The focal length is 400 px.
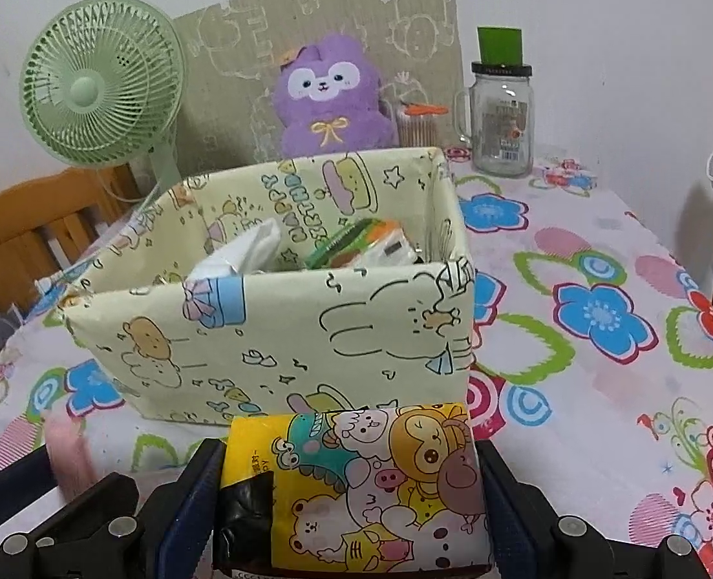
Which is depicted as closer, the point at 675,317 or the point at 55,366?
the point at 675,317

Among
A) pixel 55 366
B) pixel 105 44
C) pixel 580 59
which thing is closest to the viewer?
pixel 55 366

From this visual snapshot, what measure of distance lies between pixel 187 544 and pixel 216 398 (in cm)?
11.3

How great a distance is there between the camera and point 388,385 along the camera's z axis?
0.162 metres

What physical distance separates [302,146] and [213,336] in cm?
35.2

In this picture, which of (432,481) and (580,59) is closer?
(432,481)

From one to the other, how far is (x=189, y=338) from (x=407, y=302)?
0.291 feet

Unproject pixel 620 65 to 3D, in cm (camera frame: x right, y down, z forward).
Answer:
(40.2, -36.3, 44.2)

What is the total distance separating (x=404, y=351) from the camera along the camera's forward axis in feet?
0.494

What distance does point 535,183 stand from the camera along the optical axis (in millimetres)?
427

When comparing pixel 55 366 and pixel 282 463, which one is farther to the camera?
pixel 55 366

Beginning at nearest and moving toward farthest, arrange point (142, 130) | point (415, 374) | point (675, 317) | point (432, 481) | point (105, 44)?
point (432, 481) < point (415, 374) < point (675, 317) < point (105, 44) < point (142, 130)

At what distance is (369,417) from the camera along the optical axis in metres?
0.103

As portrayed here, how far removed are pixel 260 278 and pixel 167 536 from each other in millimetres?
93

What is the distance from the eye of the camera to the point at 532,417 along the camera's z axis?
18.3 centimetres

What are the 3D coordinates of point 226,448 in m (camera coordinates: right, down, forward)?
(-0.037, 0.044, 0.102)

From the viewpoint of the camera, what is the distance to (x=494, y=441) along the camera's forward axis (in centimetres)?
17.7

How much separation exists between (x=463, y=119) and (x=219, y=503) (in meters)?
0.575

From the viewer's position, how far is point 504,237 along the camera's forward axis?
0.329m

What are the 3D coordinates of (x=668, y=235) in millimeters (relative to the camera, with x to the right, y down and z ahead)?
(595, -127, 589)

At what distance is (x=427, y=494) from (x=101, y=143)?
467 millimetres

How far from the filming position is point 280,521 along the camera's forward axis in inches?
3.39

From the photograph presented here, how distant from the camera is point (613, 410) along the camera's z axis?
0.580 ft
